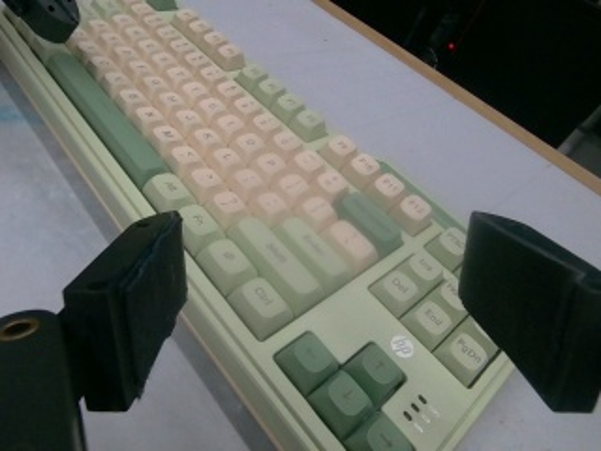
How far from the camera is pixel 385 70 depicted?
449mm

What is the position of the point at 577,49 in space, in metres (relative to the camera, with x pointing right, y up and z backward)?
(0.960, 0.610, -1.429)

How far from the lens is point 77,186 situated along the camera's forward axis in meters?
0.209

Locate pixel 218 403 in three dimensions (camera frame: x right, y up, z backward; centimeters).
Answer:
(-3.2, -6.9, -15.7)

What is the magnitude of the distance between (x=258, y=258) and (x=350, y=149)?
0.097 meters

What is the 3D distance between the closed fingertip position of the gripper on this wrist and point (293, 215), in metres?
0.091

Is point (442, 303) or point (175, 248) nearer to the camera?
point (175, 248)

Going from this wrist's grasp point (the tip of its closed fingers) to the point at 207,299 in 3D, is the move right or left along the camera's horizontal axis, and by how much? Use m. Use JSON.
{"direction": "left", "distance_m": 0.043}

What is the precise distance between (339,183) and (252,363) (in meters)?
0.107

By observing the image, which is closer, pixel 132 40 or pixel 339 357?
pixel 339 357

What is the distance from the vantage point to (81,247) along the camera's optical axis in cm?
18.6

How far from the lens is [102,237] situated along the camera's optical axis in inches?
7.60

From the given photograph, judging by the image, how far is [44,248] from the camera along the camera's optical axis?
18.0cm

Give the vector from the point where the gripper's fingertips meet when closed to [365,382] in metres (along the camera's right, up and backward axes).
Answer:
(0.018, -0.052, -0.040)

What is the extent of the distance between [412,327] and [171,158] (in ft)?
0.458

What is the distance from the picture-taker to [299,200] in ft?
0.685

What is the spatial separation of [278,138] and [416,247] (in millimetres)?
96

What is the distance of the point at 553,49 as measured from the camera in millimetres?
1496

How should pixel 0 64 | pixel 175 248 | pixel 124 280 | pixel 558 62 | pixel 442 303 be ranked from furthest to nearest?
pixel 558 62
pixel 0 64
pixel 442 303
pixel 175 248
pixel 124 280

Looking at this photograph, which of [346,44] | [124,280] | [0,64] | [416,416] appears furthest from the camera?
[346,44]

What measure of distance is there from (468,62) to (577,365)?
199.5cm

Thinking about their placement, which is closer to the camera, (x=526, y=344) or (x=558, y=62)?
(x=526, y=344)

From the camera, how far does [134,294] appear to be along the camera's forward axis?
7.0 centimetres

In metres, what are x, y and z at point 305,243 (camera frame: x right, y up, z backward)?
(0.002, -0.008, -0.188)

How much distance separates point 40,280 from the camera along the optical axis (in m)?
0.169

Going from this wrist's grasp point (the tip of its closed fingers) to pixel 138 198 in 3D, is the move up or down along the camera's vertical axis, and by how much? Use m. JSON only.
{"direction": "up", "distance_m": 0.019}

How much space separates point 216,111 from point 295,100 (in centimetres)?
5.2
